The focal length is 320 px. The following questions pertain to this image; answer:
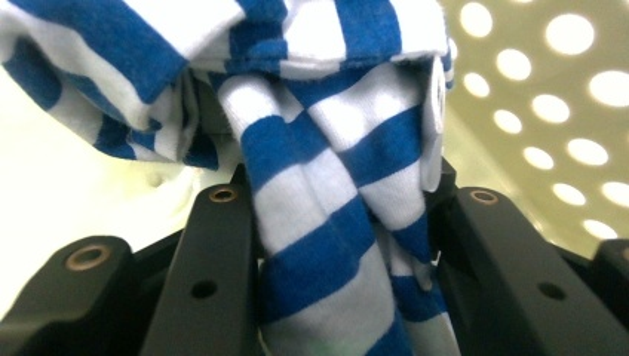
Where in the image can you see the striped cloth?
(334, 223)

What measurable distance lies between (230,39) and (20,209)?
0.319 ft

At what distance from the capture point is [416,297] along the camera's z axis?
87 mm

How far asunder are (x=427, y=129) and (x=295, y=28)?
0.04 m

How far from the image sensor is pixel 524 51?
0.258 ft

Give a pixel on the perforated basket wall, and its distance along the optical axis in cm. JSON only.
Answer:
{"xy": [549, 82], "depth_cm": 7.9}

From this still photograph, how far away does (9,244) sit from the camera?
0.342 ft

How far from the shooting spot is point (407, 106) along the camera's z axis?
0.249ft

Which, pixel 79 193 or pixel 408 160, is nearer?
pixel 408 160

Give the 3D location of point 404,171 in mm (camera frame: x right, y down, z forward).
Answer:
(21, -2, 76)

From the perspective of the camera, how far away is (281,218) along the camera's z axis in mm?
69

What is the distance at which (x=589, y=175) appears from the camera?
0.09 m

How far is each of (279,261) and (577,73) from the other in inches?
3.08

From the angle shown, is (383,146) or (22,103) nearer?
(383,146)

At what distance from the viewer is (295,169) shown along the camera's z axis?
71 millimetres

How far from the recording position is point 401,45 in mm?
68

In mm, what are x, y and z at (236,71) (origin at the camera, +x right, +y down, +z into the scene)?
(-17, -23, 69)
